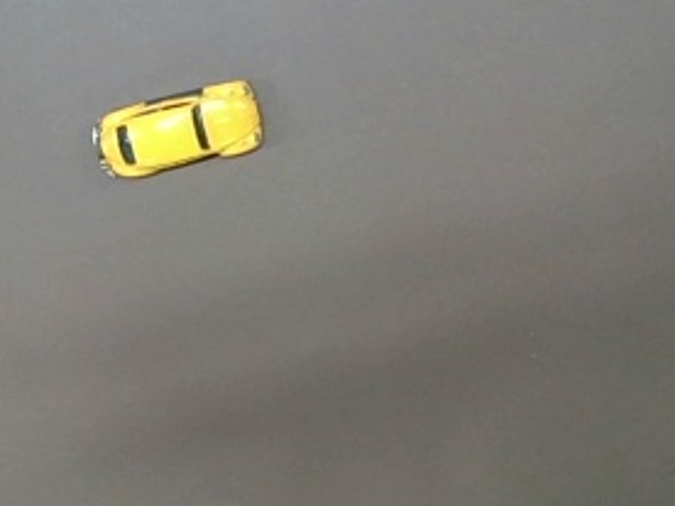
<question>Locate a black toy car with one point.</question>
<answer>No black toy car visible</answer>
<question>At what distance from the camera does the car appear in millimetres?</question>
<answer>600</answer>
<question>Calculate the distance from the surface at (321,64) to the surface at (595,267). In millimetres, please.</question>
<answer>236</answer>
<question>Can you tell how far the surface at (233,260) is from the camera in millimetres?</question>
<answer>653</answer>
